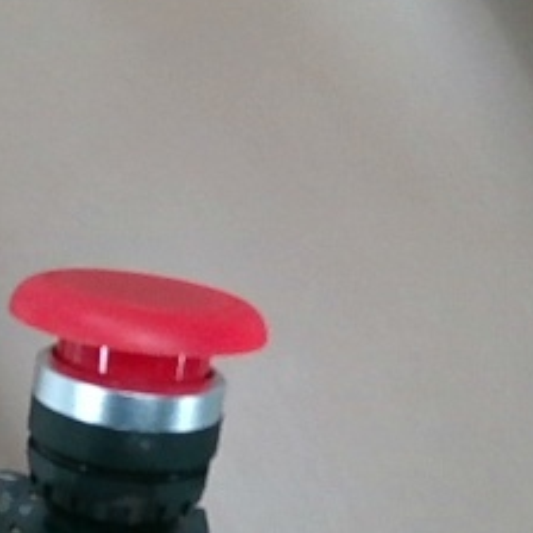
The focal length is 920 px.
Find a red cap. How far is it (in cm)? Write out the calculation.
Position in the image: (134, 331)
Endpoints: (18, 316), (261, 347)
Size in pixels = √((261 - 18)² + (347 - 316)²) = 245 px
Physical size ≈ 3.6 cm
Distance = focal length × physical size / size in pixels = 920 × 3.6 / 245 = 13.5 cm
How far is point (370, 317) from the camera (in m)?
0.464
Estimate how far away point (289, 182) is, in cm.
47.0
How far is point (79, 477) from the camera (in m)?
0.134
